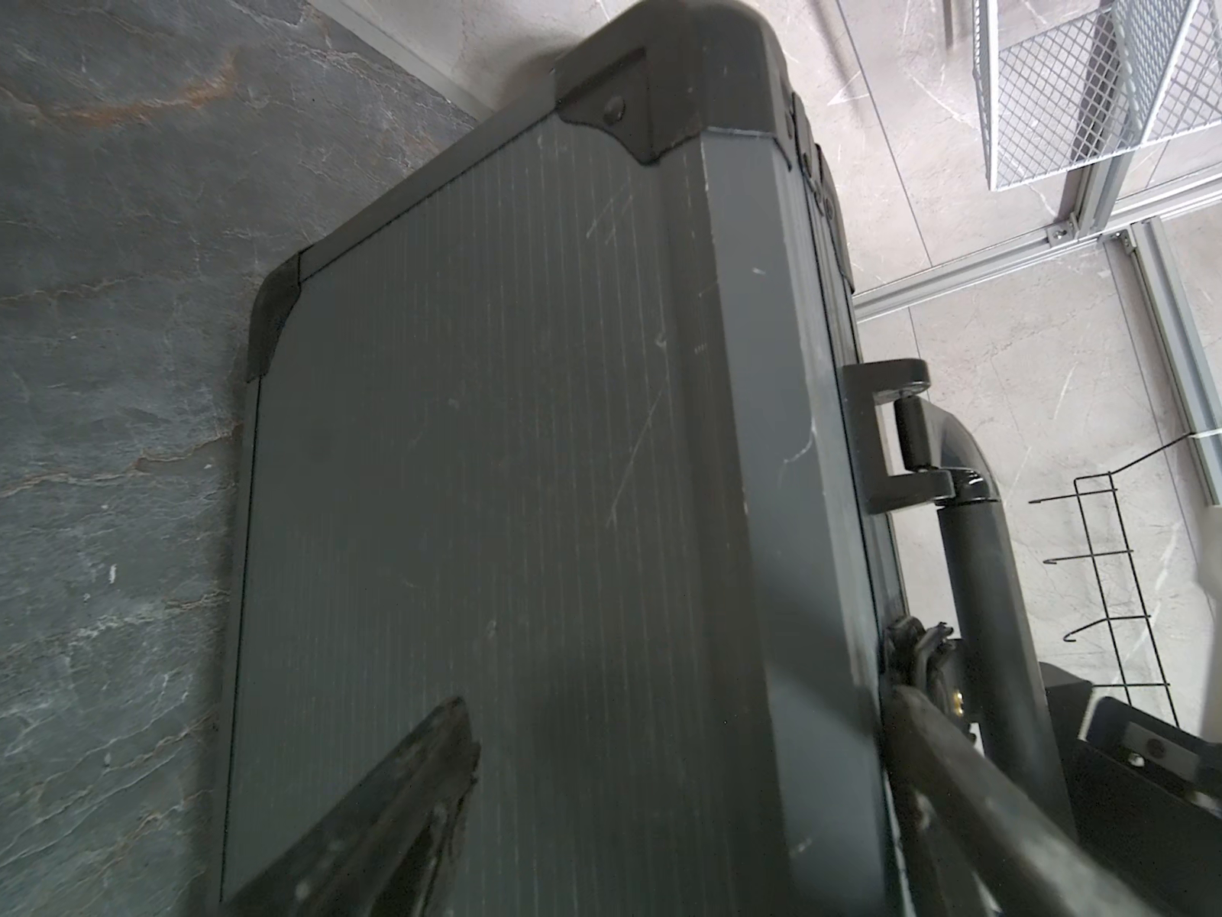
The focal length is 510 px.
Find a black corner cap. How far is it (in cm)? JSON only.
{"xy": [680, 68], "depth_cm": 11.0}
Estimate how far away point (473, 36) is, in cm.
32.7
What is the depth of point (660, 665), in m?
0.092
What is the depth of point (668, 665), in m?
0.091
